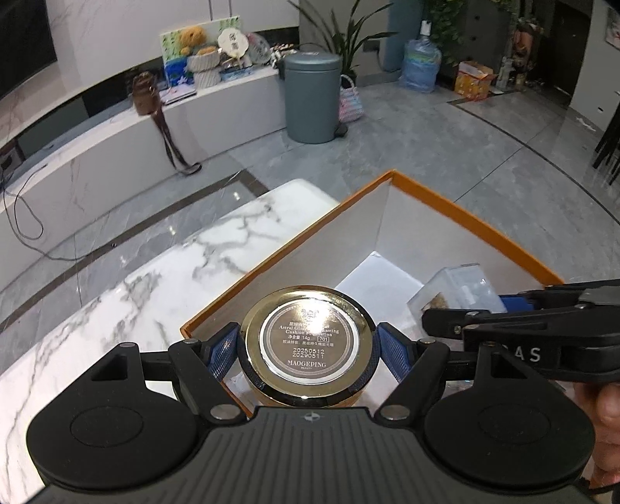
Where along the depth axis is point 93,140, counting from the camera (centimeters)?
approx. 81.8 cm

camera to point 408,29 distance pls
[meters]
approx. 1.548 m

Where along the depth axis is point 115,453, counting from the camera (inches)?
approx. 1.5 in

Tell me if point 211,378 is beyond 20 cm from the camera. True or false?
false

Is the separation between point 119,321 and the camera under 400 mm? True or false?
true

